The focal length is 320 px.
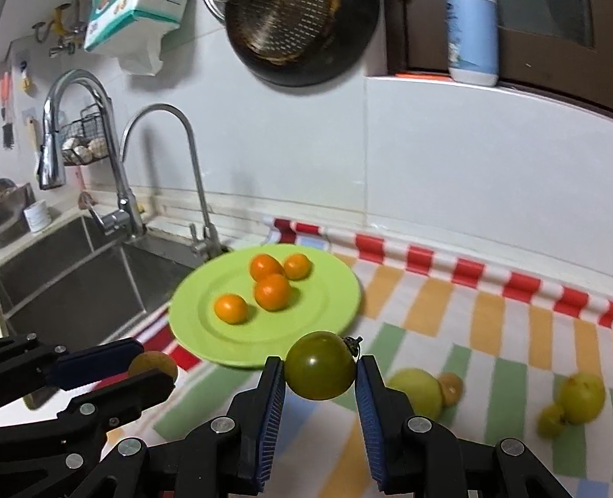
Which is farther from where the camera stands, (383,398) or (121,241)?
(121,241)

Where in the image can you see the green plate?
(315,327)

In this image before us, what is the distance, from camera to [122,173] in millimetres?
573

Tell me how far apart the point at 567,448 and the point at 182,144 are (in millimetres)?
724

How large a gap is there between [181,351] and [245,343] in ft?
0.235

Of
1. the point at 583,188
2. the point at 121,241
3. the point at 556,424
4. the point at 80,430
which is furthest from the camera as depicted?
the point at 121,241

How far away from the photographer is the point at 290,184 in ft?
1.573

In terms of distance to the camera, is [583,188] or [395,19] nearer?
[583,188]

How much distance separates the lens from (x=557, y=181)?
0.271 metres

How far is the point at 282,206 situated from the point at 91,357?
1.324 feet

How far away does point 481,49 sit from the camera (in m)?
0.263

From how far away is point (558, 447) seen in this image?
0.524 ft

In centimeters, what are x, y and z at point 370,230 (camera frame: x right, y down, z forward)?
(8.8, -2.6, 42.8)

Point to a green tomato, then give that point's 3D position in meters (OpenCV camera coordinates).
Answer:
[322,372], at (0.005, 0.044, 0.107)

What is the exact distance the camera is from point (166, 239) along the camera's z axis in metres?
0.599

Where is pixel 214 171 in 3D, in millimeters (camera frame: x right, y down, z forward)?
(-168, -145, 554)

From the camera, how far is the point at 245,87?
1.435ft

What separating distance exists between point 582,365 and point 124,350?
1.348ft

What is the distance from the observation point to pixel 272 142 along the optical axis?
1.517 ft
